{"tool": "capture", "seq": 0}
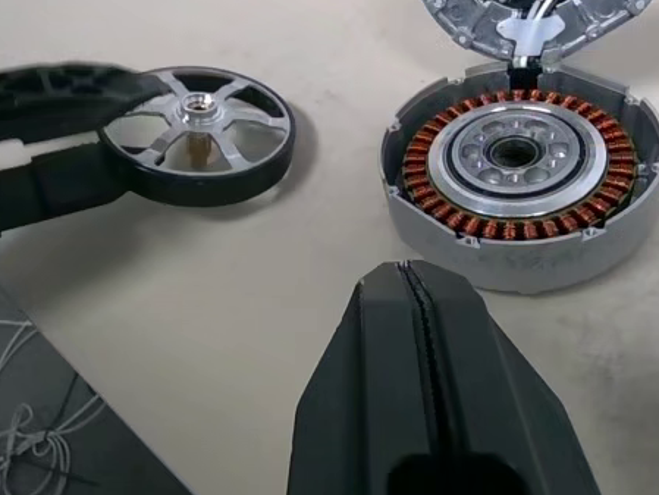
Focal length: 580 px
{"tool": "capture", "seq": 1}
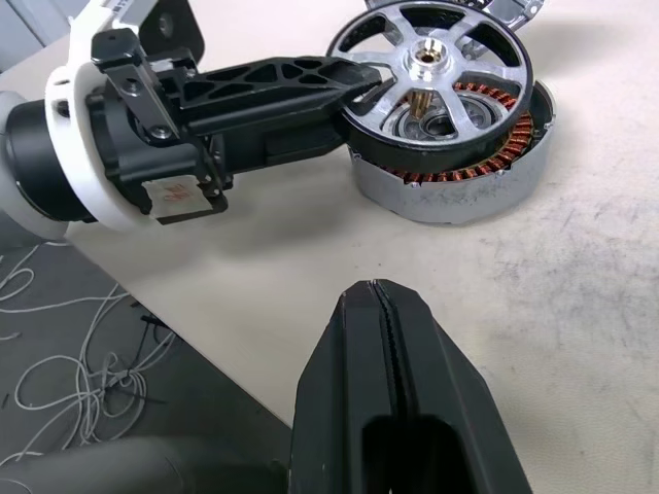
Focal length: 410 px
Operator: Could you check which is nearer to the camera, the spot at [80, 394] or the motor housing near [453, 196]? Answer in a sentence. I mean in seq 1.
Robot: Of the motor housing near [453, 196] and the spot at [80, 394], the one nearer the lens is the motor housing near [453, 196].
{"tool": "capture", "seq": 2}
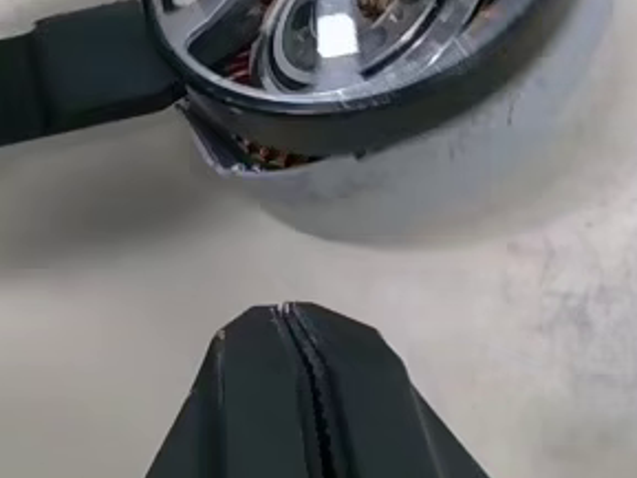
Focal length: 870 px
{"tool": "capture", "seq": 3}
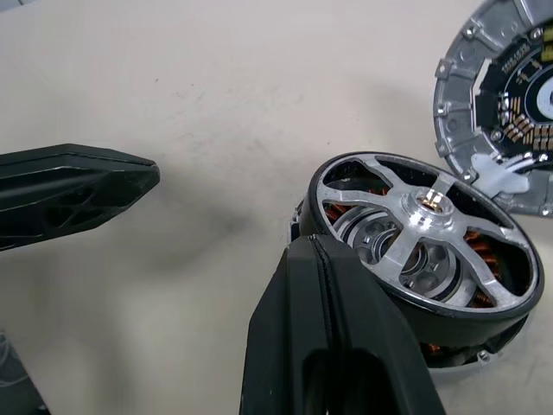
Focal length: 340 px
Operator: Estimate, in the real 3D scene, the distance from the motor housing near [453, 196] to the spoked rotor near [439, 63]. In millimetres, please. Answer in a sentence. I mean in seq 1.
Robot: Between the motor housing near [453, 196] and the spoked rotor near [439, 63], the distance is 58 mm.
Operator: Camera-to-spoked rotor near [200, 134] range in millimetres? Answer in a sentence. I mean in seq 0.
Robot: Looking through the camera, the spoked rotor near [200, 134] is about 239 mm away.
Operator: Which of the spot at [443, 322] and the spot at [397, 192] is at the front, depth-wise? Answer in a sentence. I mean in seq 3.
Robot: Of the spot at [443, 322] and the spot at [397, 192], the lower depth value goes to the spot at [443, 322].
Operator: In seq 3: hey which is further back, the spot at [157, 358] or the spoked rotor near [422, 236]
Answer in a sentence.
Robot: For the spot at [157, 358] versus the spoked rotor near [422, 236], the deeper object is the spot at [157, 358].
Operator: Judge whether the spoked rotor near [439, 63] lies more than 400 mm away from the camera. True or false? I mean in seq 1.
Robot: False
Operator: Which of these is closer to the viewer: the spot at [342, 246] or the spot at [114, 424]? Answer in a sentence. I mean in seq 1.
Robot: Of the spot at [114, 424] and the spot at [342, 246], the one nearer the lens is the spot at [342, 246].
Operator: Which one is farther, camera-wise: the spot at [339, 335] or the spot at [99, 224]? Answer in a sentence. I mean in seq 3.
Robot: Ranking the spot at [339, 335] and the spot at [99, 224] by depth, the farther comes out as the spot at [99, 224].
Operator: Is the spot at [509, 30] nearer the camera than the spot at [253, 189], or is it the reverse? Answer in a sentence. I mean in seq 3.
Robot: Checking the spot at [509, 30] against the spot at [253, 189], the one with less depth is the spot at [509, 30].
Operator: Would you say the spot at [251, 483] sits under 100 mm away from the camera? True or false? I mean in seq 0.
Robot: False
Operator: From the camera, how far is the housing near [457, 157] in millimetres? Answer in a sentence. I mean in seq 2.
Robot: The distance from the camera to the housing near [457, 157] is 190 mm.
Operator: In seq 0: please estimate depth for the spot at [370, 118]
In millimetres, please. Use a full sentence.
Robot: The distance from the camera to the spot at [370, 118] comes out to 265 mm.
